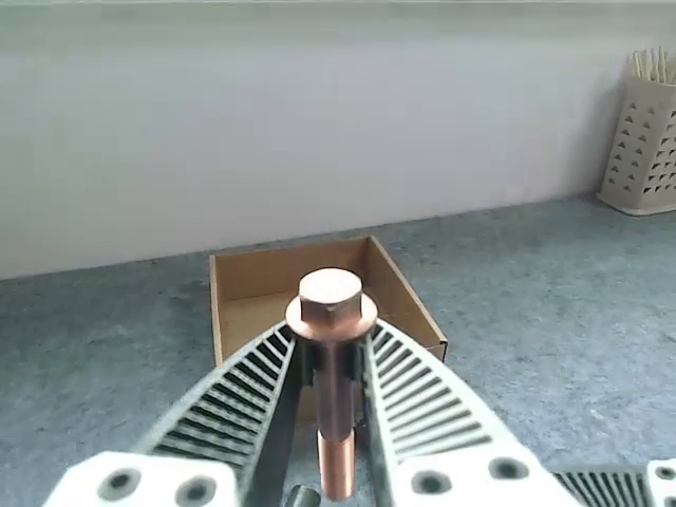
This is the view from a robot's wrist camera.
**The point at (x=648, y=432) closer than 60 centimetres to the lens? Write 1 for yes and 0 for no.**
1

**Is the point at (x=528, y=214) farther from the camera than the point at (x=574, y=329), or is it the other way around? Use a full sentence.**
Between the point at (x=528, y=214) and the point at (x=574, y=329), the greater distance from the camera belongs to the point at (x=528, y=214).

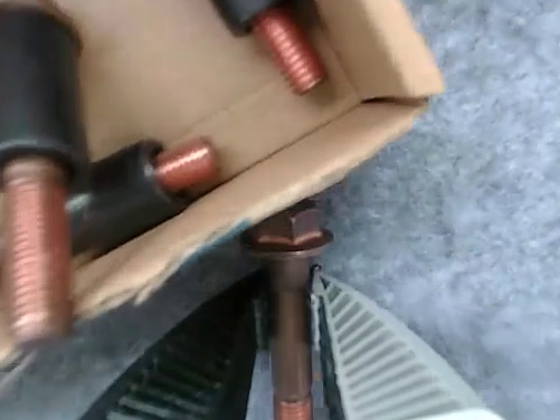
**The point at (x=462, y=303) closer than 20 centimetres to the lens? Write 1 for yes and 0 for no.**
1

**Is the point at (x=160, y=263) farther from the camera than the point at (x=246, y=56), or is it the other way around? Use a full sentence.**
Between the point at (x=160, y=263) and the point at (x=246, y=56), the greater distance from the camera belongs to the point at (x=246, y=56).

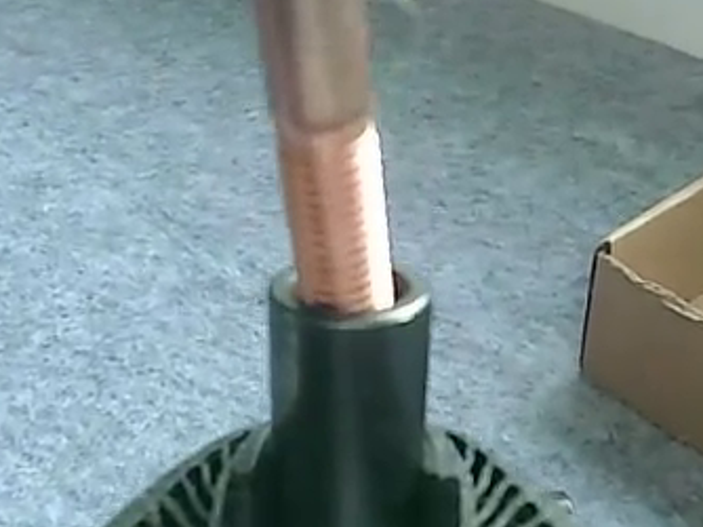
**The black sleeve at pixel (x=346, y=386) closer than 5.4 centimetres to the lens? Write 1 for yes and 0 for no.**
0

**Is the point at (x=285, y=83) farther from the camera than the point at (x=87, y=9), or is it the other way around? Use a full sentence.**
Between the point at (x=285, y=83) and the point at (x=87, y=9), the greater distance from the camera belongs to the point at (x=87, y=9).

